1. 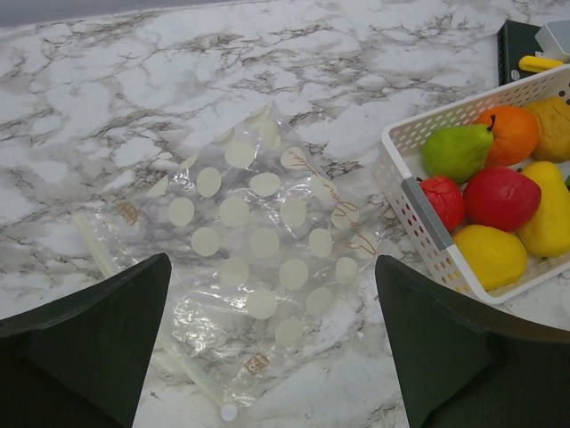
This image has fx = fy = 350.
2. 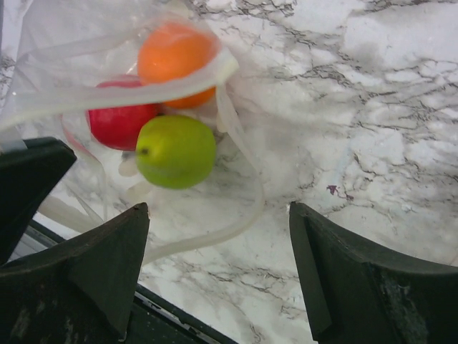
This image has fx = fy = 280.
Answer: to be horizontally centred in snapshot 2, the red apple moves right.
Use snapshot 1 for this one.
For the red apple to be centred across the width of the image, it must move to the left.
